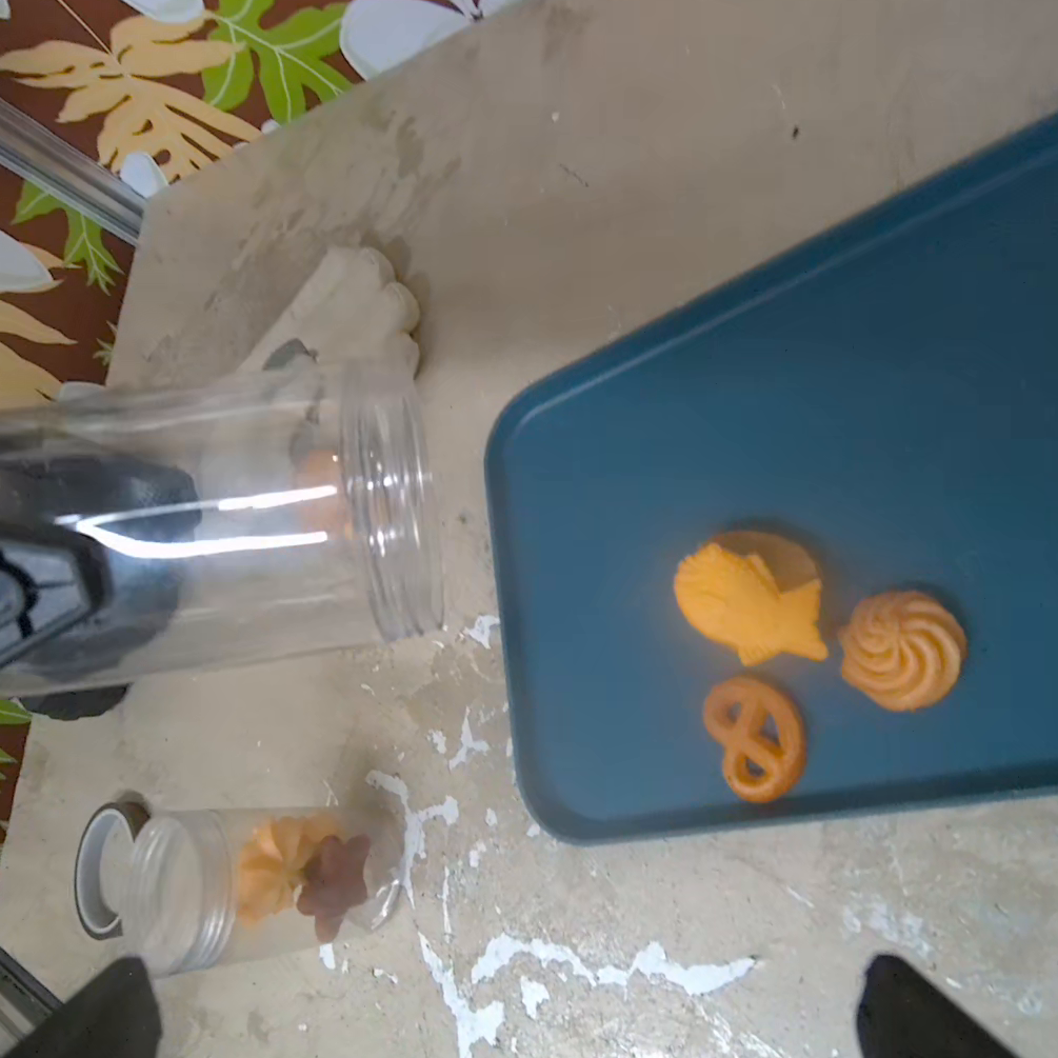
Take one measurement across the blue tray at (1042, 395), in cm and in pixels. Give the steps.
True span ≈ 22.4 cm
Edges: (947, 171), (1018, 794)
Span in pixels = √((1018 - 947)² + (794 - 171)²) = 627 px
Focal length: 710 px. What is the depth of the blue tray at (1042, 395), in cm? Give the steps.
Distance = focal length · true span / span in pixels = 710 · 22.4 / 627 = 25.4 cm
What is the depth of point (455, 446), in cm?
42.3
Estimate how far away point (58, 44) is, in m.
0.589
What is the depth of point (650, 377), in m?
0.351
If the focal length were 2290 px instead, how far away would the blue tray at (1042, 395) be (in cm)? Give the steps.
Distance = focal length · true span / span in pixels = 2290 · 22.4 / 627 = 81.8 cm
